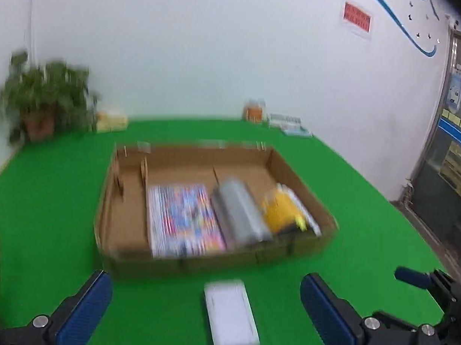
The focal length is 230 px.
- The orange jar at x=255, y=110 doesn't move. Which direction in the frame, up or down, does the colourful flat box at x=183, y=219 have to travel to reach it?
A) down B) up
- B
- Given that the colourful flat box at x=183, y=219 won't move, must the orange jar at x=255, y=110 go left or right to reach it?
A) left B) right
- A
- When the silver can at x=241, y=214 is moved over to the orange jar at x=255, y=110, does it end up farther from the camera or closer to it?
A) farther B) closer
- A
